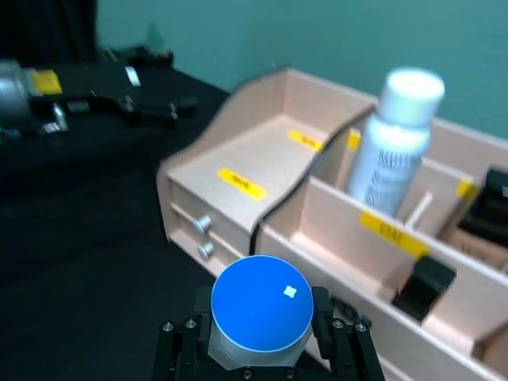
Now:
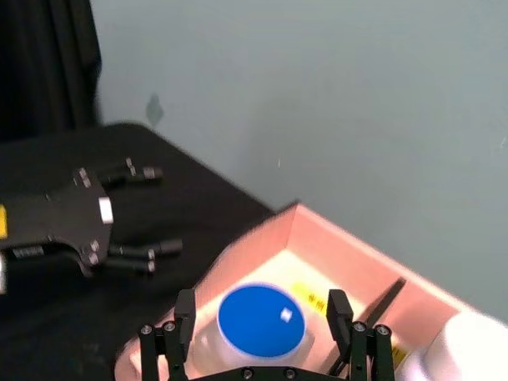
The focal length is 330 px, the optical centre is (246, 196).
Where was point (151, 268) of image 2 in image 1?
[174, 117]
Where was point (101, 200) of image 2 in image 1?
[127, 69]
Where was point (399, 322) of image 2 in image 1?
hidden
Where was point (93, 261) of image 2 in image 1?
[130, 110]
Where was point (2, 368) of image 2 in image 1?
[67, 217]
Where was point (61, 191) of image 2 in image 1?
[95, 62]
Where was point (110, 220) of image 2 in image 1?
[137, 83]
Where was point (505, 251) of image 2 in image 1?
[468, 100]
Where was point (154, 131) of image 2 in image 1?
hidden
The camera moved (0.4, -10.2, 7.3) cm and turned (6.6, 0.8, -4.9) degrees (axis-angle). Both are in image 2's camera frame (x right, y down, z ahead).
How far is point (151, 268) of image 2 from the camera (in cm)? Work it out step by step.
Same point in image 1: (174, 117)
Lens distortion: small
With the camera's turn undone = (174, 117) rotated by (-6.6, -0.8, 4.9) degrees = (176, 150)
Shift in y = 150 - 268 = -118 px
Pixels from centre = 150 - 196 = -46 px
Depth = (focal length * move down - pixels from centre * move ahead) / shift = (330 * (-10.2) - (-46) * 7.3) / (-118) = (-3366 - (-335.8)) / (-118) = -3030.2 / (-118) = 25.7 cm
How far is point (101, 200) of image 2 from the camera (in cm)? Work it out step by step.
Same point in image 1: (127, 69)
Lens distortion: small
With the camera's turn undone = (127, 69) rotated by (-6.6, -0.8, 4.9) degrees = (136, 101)
Shift in y = 101 - 200 = -99 px
Pixels from centre = 101 - 196 = -95 px
Depth = (focal length * move down - pixels from centre * move ahead) / shift = (330 * (-10.2) - (-95) * 7.3) / (-99) = (-3366 - (-693.5)) / (-99) = -2672.5 / (-99) = 27.0 cm
